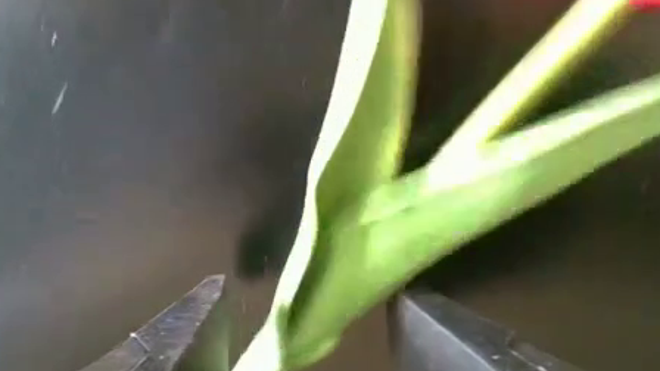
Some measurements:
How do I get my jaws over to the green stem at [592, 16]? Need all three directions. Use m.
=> 0.042m right / 0.059m up / 0.012m back
